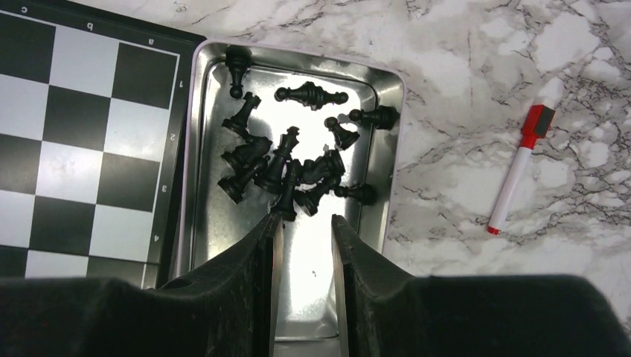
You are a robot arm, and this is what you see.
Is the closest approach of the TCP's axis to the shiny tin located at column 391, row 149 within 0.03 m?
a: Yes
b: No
b
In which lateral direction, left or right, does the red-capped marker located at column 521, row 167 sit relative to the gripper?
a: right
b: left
a
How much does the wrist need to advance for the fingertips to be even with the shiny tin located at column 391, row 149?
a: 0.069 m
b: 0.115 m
a
